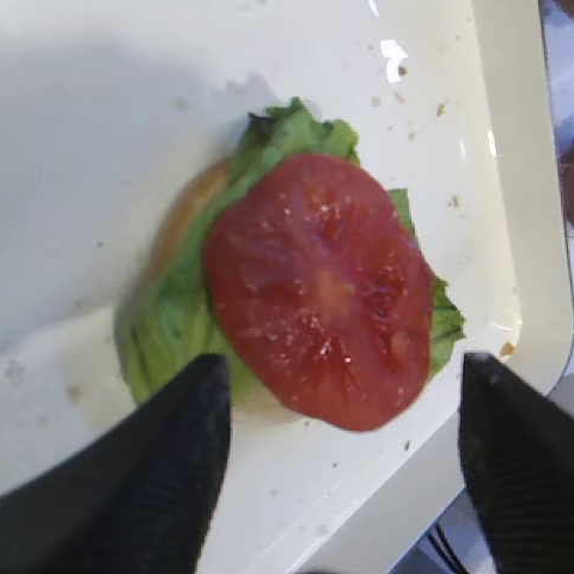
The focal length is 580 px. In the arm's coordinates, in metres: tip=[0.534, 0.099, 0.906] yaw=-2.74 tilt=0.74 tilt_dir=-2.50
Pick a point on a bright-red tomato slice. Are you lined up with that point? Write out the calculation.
Bright-red tomato slice: pixel (321, 280)
Spot straight below the gripper: (224, 336)
Error right in the image ≈ 0.026 m
Error up in the image ≈ 0.013 m
Image right, in the arm's axes = (cos(yaw), sin(yaw)) = (cos(-2.74), sin(-2.74)) = (-0.920, -0.391)
Image up, in the arm's axes = (-sin(yaw), cos(yaw)) = (0.391, -0.920)
Move = error right × image right + error up × image up = 0.026 × (-0.920, -0.391) + 0.013 × (0.391, -0.920) = (-0.019, -0.022) m
New position = tip + move = (0.534, 0.099) + (-0.019, -0.022) = (0.515, 0.077) m
Distance to move = √((-0.019)² + (-0.022)²) = 0.029 m
Lined up (within 0.02 m)? 0.029 ≥ 0.02, so no
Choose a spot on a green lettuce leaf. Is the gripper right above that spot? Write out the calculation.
Green lettuce leaf: pixel (166, 328)
Spot straight below the gripper: (224, 336)
Error right in the image ≈ -0.013 m
Error up in the image ≈ 0.003 m
Image right, in the arm's axes = (cos(yaw), sin(yaw)) = (cos(-2.74), sin(-2.74)) = (-0.920, -0.391)
Image up, in the arm's axes = (-sin(yaw), cos(yaw)) = (0.391, -0.920)
Move = error right × image right + error up × image up = -0.013 × (-0.920, -0.391) + 0.003 × (0.391, -0.920) = (0.013, 0.002) m
New position = tip + move = (0.534, 0.099) + (0.013, 0.002) = (0.547, 0.101) m
Distance to move = √(0.013² + 0.002²) = 0.013 m
Lined up (within 0.02 m)? 0.013 < 0.02, so yes
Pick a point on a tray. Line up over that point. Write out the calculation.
Tray: pixel (97, 102)
Spot straight below the gripper: (224, 336)
Error right in the image ≈ -0.019 m
Error up in the image ≈ 0.060 m
Image right, in the arm's axes = (cos(yaw), sin(yaw)) = (cos(-2.74), sin(-2.74)) = (-0.920, -0.391)
Image up, in the arm's axes = (-sin(yaw), cos(yaw)) = (0.391, -0.920)
Move = error right × image right + error up × image up = -0.019 × (-0.920, -0.391) + 0.060 × (0.391, -0.920) = (0.041, -0.048) m
New position = tip + move = (0.534, 0.099) + (0.041, -0.048) = (0.575, 0.051) m
Distance to move = √(0.041² + (-0.048)²) = 0.063 m
Lined up to begin with (within 0.02 m)? 0.063 ≥ 0.02, so no
